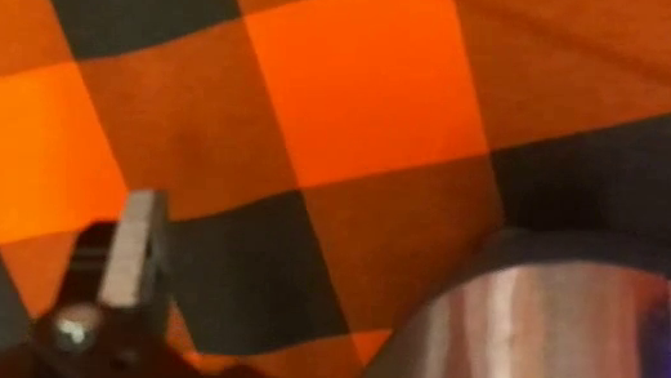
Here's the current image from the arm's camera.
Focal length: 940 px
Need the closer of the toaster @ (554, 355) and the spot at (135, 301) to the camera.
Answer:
The spot at (135, 301) is nearer the lens.
